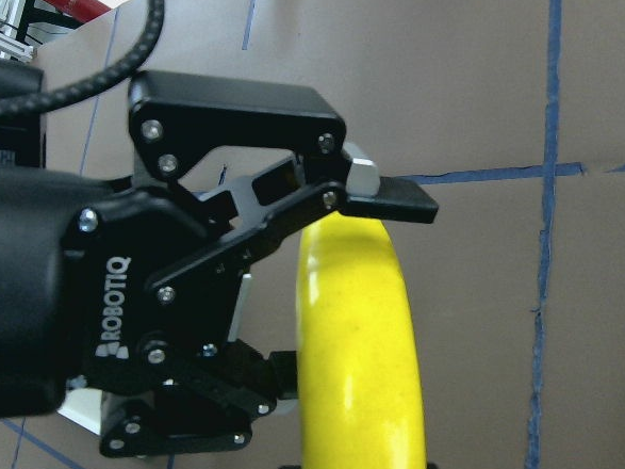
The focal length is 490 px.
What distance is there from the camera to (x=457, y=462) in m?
0.386

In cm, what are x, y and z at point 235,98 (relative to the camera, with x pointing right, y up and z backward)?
(-2.3, 4.1, -14.9)

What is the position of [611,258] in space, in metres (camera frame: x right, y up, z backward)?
(0.213, -0.017, -0.350)

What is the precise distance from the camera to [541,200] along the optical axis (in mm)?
388

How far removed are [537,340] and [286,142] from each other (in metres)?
0.298

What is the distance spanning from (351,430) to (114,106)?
86.5 cm

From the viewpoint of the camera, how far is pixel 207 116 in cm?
14.2

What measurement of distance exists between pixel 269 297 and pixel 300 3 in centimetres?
37.1

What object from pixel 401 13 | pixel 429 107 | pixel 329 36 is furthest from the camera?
pixel 329 36

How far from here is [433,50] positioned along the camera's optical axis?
1.578 ft

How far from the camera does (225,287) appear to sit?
16.1 centimetres

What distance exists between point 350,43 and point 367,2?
0.159ft

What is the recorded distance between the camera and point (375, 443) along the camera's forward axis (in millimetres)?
140

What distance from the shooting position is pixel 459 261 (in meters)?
0.419

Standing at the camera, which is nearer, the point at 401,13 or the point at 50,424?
the point at 401,13

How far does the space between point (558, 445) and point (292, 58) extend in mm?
492

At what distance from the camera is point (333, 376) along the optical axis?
0.500ft

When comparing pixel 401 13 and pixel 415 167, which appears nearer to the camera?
pixel 415 167

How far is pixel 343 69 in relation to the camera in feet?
1.805

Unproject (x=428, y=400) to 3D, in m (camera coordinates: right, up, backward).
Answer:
(0.096, -0.138, -0.411)

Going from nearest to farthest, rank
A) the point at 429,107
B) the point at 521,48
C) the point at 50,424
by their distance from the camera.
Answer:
the point at 521,48 < the point at 429,107 < the point at 50,424

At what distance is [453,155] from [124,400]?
35.5 centimetres

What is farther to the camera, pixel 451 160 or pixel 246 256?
pixel 451 160
